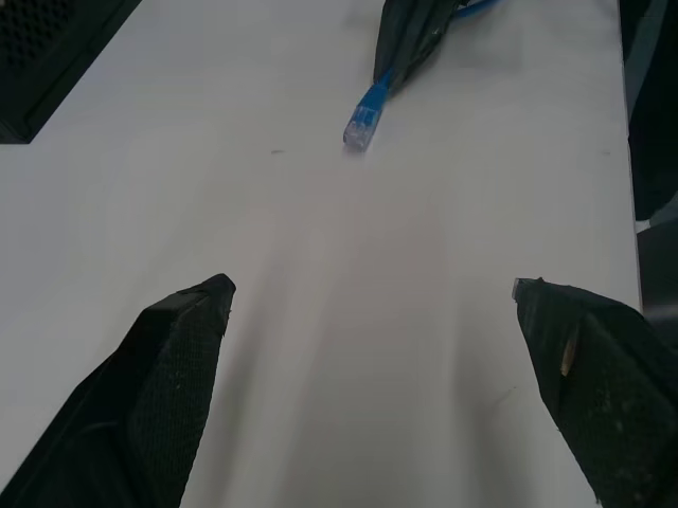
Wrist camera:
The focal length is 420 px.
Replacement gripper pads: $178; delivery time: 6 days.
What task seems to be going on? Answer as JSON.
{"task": "reaching for a cable connector on a table"}
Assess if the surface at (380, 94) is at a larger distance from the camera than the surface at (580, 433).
yes
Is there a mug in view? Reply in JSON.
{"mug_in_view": false}
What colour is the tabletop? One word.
White
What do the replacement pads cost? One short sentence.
The replacement gripper pads cost $178.
